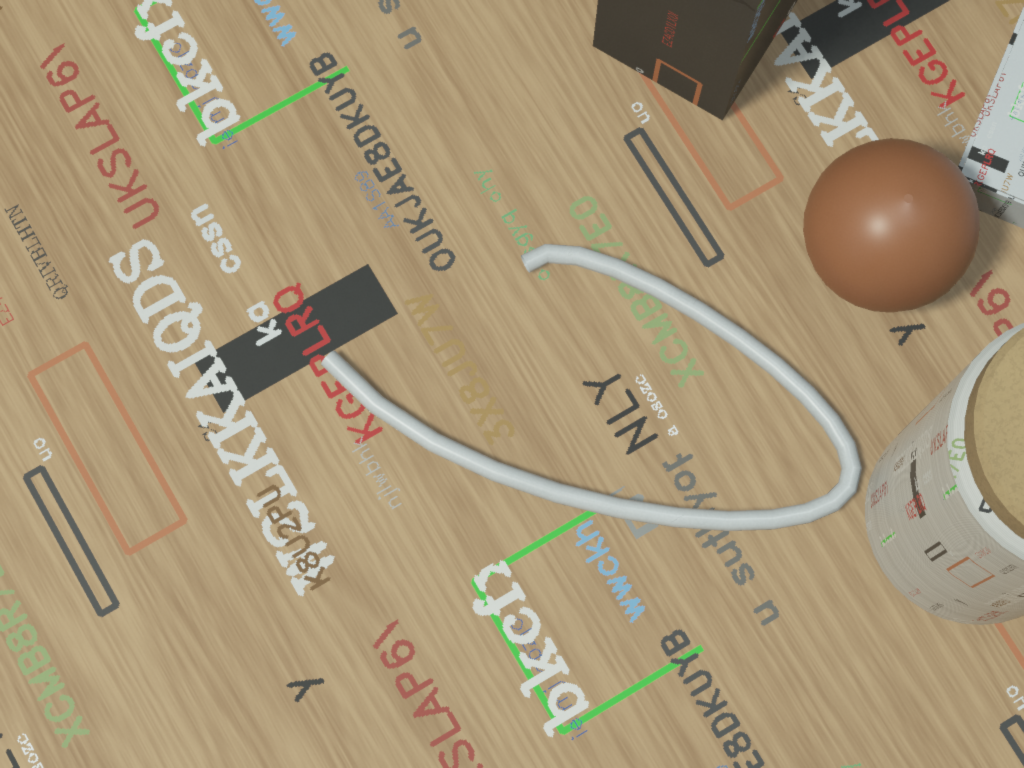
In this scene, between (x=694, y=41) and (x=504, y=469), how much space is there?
0.152 metres

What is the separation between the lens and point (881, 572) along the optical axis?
0.647 m

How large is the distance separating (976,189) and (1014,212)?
16mm

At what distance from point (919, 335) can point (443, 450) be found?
0.543ft

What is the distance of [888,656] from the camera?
2.101ft

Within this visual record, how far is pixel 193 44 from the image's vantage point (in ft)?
2.253

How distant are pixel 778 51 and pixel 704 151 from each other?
46 mm

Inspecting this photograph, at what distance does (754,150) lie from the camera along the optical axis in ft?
2.227

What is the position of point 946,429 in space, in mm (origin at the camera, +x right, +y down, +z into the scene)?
(117, 12, 527)

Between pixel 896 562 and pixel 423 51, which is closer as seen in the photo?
pixel 896 562

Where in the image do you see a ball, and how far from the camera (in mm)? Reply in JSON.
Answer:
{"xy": [891, 225], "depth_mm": 615}

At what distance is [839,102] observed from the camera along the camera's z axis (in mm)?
683

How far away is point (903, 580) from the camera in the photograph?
62.5cm

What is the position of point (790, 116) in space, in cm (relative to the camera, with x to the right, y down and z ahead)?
(9.7, -9.3, 68.2)

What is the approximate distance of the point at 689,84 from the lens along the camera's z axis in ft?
2.192

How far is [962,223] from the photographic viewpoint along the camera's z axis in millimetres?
622

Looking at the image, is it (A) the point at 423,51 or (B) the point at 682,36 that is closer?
(B) the point at 682,36
